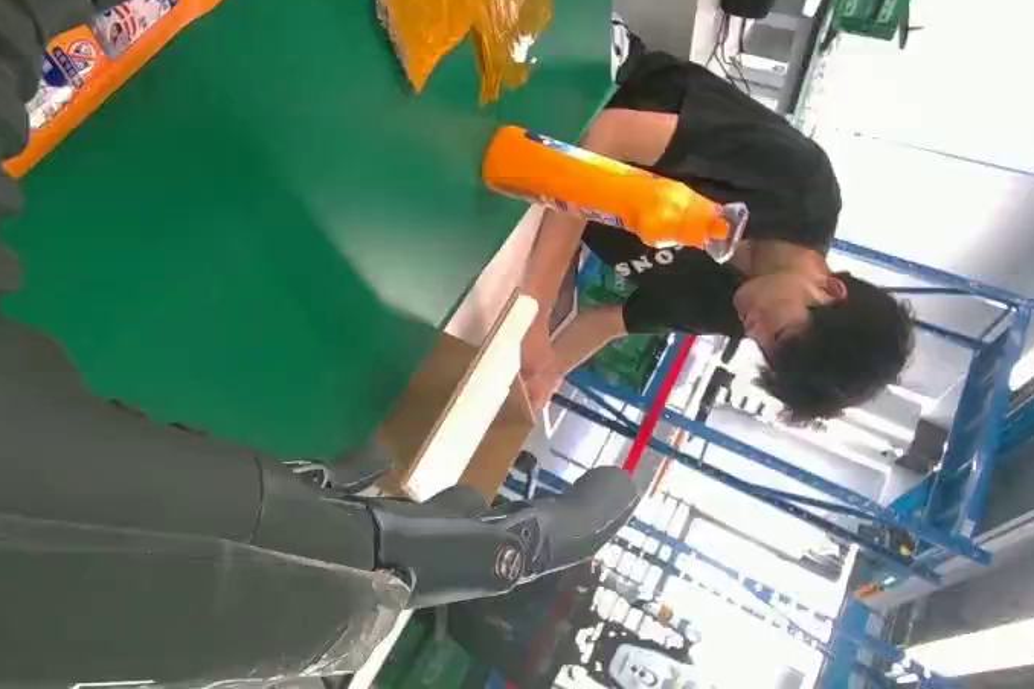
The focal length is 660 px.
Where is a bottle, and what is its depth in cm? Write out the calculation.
Position in the image: (539, 169)
Opposite edges: (487, 152), (739, 239)
Apparent span = sqrt((739 - 487)^2 + (239 - 152)^2) = 267 px
True span: about 28.1 cm
Depth = focal length * true span / apparent span = 660 * 28.1 / 267 = 69.5 cm
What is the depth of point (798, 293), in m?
1.030
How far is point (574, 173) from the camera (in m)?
0.690
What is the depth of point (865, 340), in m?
0.946
